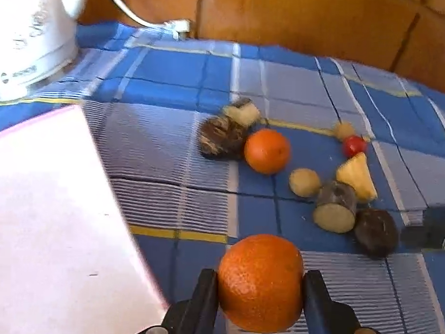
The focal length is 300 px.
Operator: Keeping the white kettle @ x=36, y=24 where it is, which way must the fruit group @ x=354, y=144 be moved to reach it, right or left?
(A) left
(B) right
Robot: A
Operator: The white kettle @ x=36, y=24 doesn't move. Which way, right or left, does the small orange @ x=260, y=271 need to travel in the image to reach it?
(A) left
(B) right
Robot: A
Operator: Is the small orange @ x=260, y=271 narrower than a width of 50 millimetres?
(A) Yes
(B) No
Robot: A
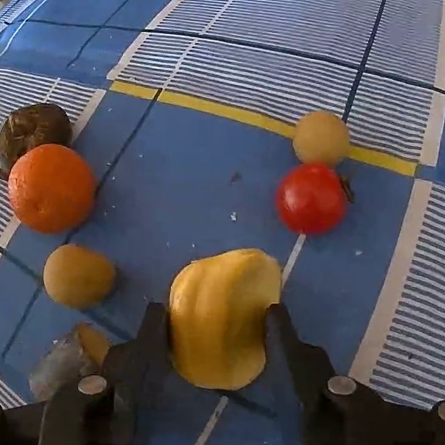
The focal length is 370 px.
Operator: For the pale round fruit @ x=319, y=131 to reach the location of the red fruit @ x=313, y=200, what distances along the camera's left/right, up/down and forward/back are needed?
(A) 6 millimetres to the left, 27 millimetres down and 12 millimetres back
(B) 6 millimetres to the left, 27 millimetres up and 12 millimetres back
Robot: A
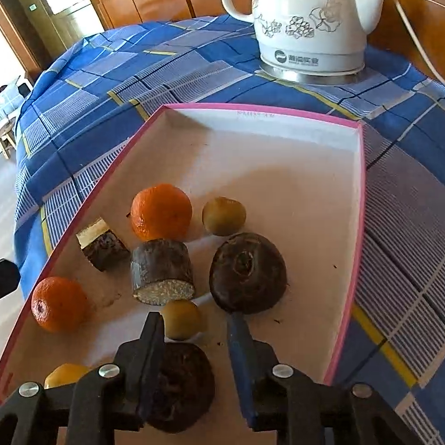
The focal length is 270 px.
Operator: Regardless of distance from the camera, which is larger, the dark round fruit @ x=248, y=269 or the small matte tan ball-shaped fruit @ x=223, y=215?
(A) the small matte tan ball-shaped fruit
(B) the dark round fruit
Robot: B
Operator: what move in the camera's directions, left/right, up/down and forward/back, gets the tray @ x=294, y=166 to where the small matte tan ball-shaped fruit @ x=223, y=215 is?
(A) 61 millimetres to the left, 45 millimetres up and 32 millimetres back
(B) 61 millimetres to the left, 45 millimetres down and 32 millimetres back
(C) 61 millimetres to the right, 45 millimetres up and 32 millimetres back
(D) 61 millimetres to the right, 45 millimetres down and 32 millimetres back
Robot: B
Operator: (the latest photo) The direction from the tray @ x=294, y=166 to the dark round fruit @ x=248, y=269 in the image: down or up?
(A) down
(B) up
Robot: A
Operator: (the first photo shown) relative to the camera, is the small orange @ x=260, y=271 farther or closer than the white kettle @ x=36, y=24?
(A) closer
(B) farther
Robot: A
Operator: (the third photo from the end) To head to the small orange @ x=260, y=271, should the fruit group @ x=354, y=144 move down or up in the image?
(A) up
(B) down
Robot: B
